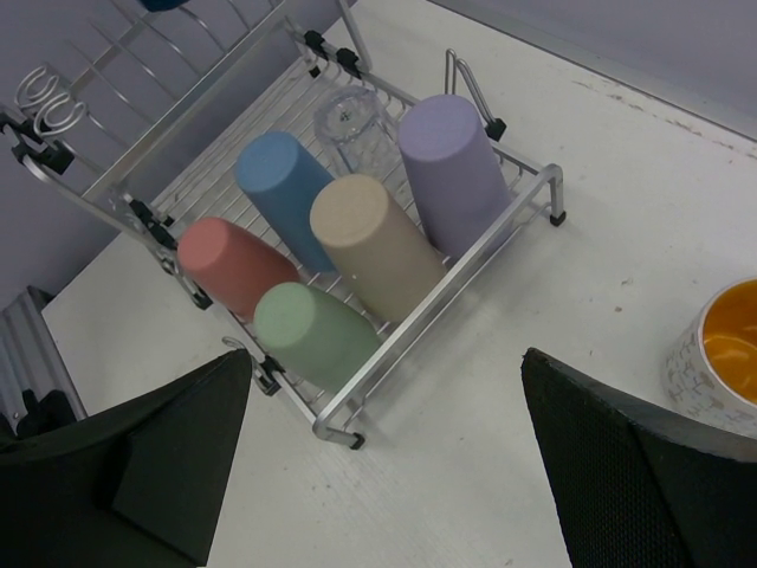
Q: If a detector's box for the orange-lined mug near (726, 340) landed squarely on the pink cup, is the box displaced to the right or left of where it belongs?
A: Left.
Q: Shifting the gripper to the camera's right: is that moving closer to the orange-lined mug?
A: Yes.
